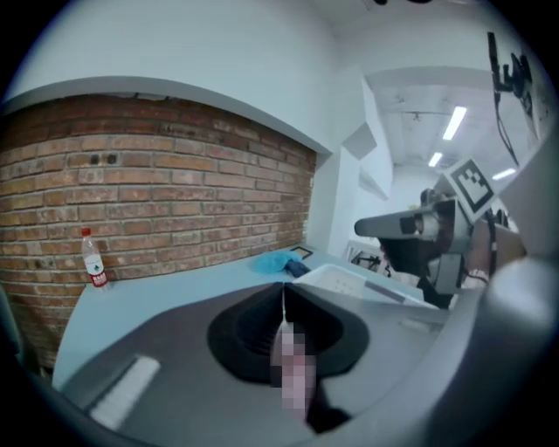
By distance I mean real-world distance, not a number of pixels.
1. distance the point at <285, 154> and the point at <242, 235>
approx 0.498 m
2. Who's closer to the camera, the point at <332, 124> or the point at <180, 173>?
the point at <180, 173>
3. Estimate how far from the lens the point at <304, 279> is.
About 0.221 m.
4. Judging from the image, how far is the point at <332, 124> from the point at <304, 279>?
About 0.955 m, straight-line.
